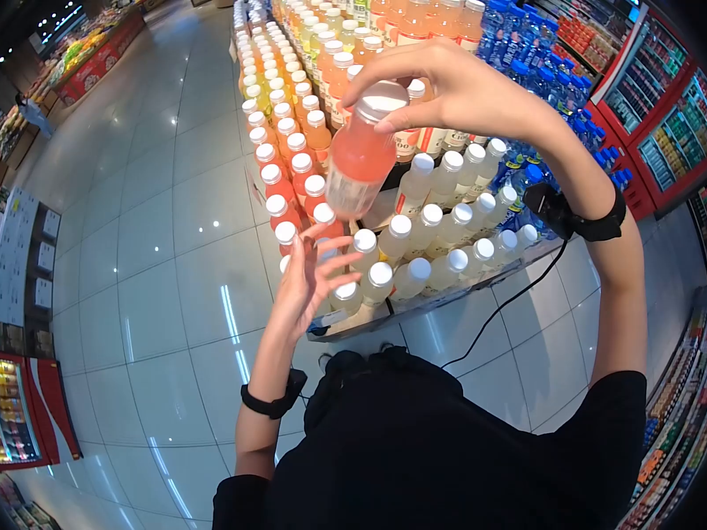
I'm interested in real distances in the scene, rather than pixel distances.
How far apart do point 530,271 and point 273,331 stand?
6.322 feet

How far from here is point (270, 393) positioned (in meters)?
0.314

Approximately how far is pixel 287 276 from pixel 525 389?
1.770 m

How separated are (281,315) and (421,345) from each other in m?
1.344

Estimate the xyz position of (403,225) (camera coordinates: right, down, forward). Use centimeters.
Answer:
(9.0, -7.1, 47.9)

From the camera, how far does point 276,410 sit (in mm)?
322

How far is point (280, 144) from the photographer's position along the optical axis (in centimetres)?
64.6

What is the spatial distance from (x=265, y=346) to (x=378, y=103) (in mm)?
279

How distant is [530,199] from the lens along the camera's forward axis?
0.700 feet

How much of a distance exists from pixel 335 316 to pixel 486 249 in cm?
30.8

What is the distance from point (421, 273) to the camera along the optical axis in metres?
0.460

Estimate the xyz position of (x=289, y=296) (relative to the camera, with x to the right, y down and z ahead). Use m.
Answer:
(-0.072, 0.035, 0.300)

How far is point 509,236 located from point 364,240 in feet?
0.967

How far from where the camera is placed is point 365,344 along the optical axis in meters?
1.376

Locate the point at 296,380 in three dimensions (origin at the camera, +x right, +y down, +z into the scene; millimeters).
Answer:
(-82, 170, 369)

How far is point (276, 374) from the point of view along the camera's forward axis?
314 mm

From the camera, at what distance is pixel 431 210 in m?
0.485

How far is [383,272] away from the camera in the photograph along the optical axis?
451mm
